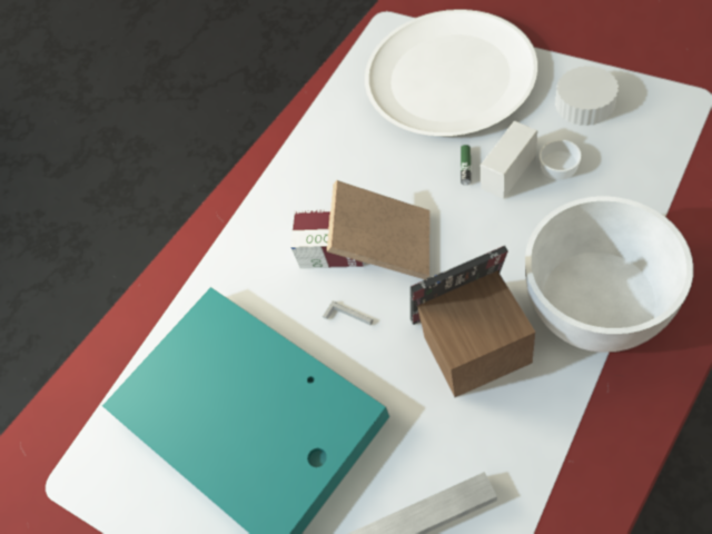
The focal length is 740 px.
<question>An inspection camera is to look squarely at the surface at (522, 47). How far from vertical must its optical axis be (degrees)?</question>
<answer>28°.</answer>
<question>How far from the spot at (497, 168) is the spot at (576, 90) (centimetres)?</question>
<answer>13.3 cm.</answer>
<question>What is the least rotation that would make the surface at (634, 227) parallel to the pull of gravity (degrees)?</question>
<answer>8°.</answer>
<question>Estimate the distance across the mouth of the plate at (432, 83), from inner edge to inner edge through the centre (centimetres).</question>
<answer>17.6 cm.</answer>
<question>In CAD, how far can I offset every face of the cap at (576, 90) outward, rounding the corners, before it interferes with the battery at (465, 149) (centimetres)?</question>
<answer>9.9 cm.</answer>
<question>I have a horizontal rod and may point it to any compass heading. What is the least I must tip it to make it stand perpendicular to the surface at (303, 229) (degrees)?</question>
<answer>90°.</answer>
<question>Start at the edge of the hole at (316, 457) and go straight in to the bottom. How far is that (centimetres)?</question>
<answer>0.7 cm.</answer>
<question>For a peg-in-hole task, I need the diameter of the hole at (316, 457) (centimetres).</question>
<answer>1.6 cm.</answer>
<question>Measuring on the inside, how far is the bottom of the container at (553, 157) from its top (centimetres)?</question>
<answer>1.3 cm.</answer>
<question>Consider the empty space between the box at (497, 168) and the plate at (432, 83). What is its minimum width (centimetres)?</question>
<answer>2.5 cm.</answer>
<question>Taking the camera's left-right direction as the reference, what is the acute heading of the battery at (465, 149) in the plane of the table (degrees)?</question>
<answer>86°.</answer>
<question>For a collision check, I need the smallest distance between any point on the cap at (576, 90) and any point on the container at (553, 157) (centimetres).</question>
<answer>3.5 cm.</answer>
